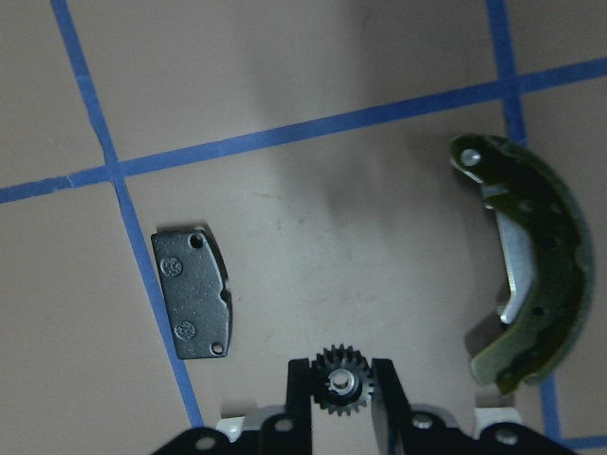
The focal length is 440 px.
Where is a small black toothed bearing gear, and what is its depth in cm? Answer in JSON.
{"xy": [342, 378], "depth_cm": 14.8}
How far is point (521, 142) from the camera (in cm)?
24.8
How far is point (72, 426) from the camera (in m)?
0.33
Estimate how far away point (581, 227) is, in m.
0.23
